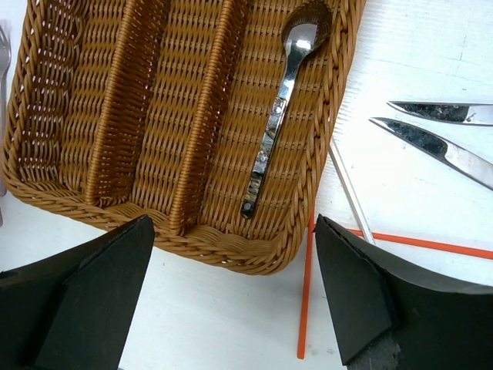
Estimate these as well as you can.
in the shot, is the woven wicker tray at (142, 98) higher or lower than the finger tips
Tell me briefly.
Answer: In the shot, the woven wicker tray at (142, 98) appears higher than the finger tips.
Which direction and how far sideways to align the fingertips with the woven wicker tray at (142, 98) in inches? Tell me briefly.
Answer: Something like 3.9 inches to the left.
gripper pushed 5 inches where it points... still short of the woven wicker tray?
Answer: yep
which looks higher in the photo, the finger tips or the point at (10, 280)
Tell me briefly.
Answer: The finger tips are higher in the photo.
